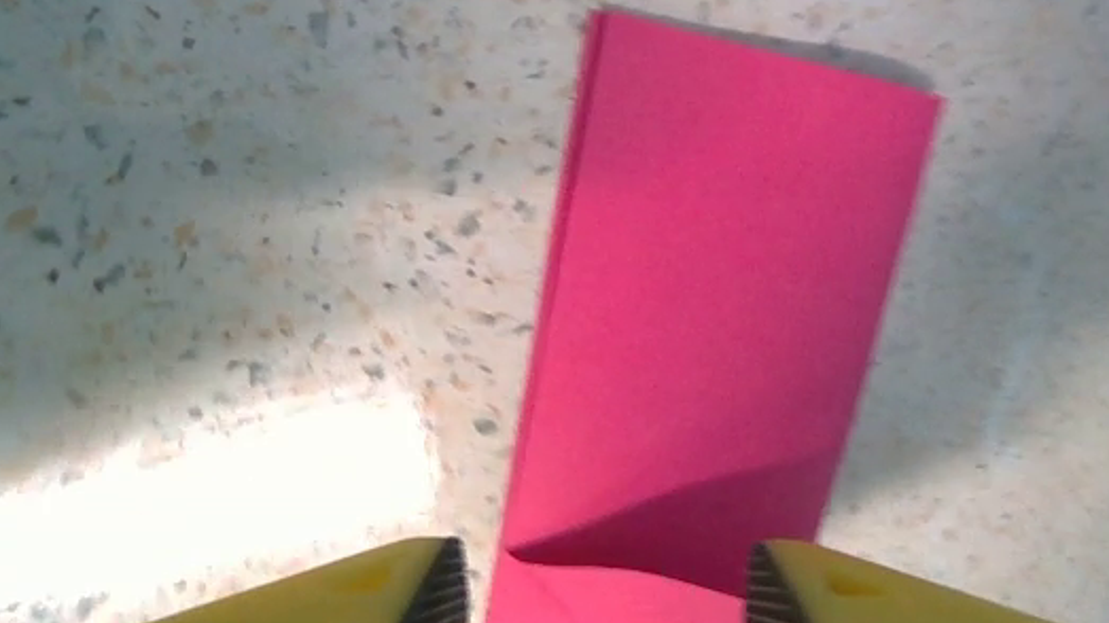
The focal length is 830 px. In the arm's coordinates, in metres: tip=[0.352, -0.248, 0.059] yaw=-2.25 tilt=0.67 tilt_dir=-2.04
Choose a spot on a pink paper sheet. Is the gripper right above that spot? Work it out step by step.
Pink paper sheet: at (743, 181)
Going straight down, the gripper lands at: (418, 411)
Gap right in the picture ≈ 0.069 m
Gap up in the picture ≈ 0.027 m
Picture right, in the arm's axes = (cos(yaw), sin(yaw)) = (cos(-2.25), sin(-2.25)) = (-0.628, -0.778)
Picture up, in the arm's axes = (-sin(yaw), cos(yaw)) = (0.778, -0.628)
Move = gap right × picture right + gap up × picture up = 0.069 × (-0.628, -0.778) + 0.027 × (0.778, -0.628) = (-0.022, -0.071) m
New position = tip + move = (0.352, -0.248) + (-0.022, -0.071) = (0.330, -0.319) m
Length of the move = √((-0.022)² + (-0.071)²) = 0.074 m
Lined up (within 0.02 m)? 0.074 ≥ 0.02, so no
